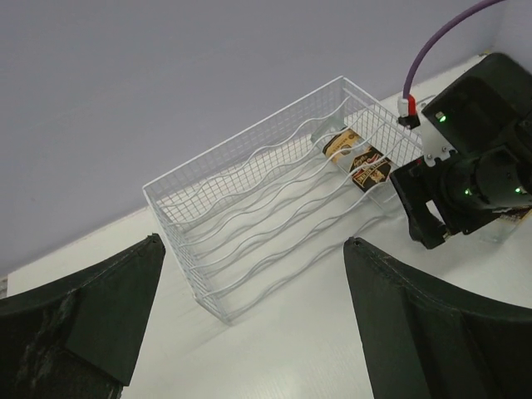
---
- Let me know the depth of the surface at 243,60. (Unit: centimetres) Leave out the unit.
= 51.3
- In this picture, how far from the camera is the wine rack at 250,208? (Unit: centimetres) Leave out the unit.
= 60.1
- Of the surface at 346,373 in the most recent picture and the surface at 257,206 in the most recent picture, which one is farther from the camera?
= surface at 257,206 in the most recent picture
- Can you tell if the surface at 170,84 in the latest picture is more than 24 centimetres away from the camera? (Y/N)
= Y.
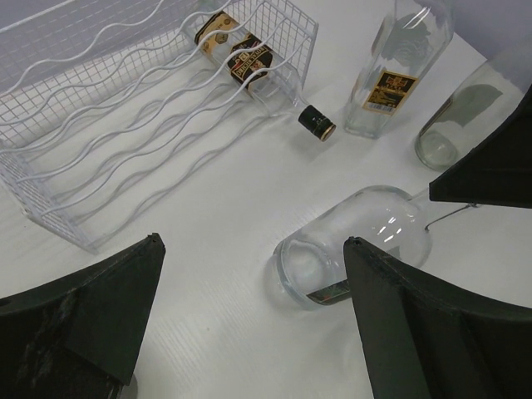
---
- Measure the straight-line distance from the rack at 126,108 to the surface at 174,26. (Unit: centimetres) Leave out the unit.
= 15.9
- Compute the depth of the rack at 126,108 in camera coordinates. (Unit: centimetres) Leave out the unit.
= 48.3
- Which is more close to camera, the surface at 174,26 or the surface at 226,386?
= surface at 226,386
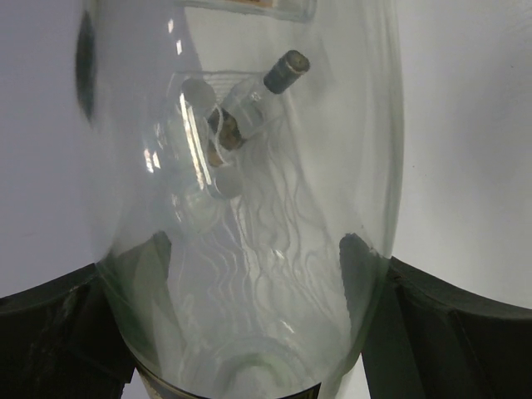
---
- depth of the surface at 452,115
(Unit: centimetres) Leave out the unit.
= 26.2
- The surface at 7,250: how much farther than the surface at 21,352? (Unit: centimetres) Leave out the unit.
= 39.8
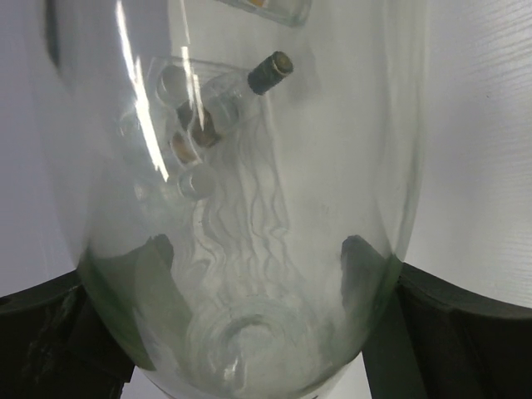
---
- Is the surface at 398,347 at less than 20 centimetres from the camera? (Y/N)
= Y.
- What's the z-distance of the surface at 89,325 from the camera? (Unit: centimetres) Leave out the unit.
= 8.9
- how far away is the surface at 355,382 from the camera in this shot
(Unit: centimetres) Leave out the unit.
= 36.2
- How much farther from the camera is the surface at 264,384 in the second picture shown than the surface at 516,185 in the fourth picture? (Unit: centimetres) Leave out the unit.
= 13.4
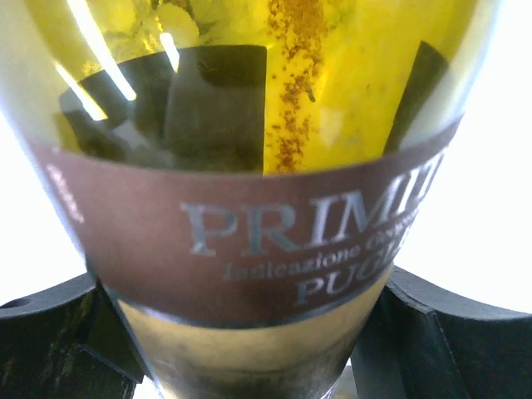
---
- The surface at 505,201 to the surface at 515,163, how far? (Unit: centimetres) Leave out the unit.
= 2.6
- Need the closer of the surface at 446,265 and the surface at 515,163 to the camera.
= surface at 515,163
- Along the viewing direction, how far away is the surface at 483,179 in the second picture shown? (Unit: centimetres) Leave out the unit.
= 22.5
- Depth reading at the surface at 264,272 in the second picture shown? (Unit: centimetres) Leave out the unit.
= 41.5
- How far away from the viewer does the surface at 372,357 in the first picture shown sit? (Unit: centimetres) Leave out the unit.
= 11.3
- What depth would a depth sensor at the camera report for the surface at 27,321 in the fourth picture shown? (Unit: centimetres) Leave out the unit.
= 6.6
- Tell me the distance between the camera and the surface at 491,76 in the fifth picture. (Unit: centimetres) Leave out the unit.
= 21.6
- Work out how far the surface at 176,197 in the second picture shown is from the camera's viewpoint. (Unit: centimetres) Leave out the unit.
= 44.0
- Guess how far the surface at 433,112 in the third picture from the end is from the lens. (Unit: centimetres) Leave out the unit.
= 27.4
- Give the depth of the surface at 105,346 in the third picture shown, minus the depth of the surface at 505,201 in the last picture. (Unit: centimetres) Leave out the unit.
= -12.6
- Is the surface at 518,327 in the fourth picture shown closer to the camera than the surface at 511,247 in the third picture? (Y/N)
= Y.
